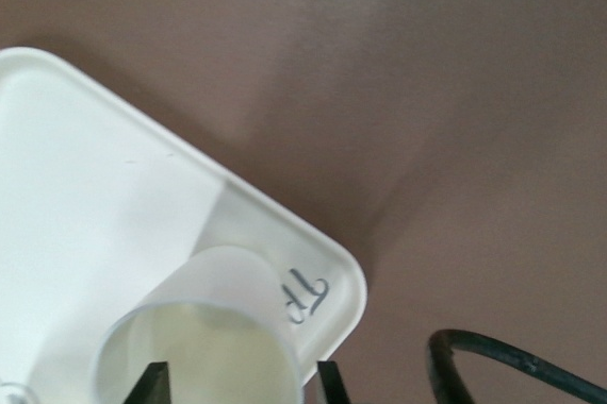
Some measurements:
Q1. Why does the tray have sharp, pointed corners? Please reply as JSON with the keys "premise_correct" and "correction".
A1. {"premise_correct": false, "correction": "The tray's visible corners are rounded, not sharp and pointed."}

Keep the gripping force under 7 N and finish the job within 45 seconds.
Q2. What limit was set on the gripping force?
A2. The gripping force must stay under 7 N.

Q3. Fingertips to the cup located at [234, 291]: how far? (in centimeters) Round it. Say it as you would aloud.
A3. four centimetres

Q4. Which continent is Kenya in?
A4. Kenya is in Africa.

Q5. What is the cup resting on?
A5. The cup is resting on a tray.

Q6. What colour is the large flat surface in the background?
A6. Dull brown

